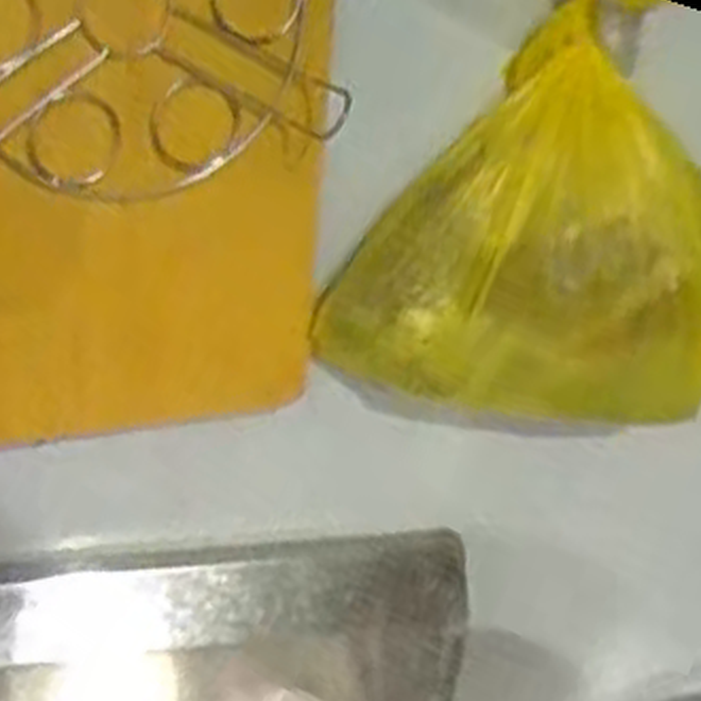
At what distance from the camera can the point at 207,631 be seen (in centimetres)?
64.0

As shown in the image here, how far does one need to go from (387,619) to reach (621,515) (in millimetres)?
154

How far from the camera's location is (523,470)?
2.304 feet

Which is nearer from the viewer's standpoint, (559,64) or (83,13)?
(83,13)

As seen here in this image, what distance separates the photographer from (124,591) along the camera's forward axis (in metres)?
0.63

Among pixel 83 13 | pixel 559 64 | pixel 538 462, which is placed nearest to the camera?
pixel 83 13

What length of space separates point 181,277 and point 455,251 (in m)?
0.13

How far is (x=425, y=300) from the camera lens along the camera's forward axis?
55.4 cm

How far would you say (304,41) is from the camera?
0.53m

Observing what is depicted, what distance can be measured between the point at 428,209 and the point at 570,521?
246mm

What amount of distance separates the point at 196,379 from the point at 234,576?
0.13 meters

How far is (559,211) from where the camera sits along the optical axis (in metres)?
0.55

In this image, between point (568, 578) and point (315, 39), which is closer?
point (315, 39)

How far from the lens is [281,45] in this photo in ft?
1.71

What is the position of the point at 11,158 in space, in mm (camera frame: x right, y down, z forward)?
(-144, -82, 494)

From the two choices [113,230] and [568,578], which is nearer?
[113,230]

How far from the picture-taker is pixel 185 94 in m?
0.52

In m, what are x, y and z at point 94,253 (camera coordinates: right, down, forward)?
(-0.116, -0.044, 0.528)

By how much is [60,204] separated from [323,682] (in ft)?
1.02

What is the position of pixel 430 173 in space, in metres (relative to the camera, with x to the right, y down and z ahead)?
(0.036, -0.082, 0.559)

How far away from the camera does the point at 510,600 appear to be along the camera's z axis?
70.9 cm

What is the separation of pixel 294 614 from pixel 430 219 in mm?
236

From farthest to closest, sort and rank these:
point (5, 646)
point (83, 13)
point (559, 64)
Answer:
point (5, 646)
point (559, 64)
point (83, 13)
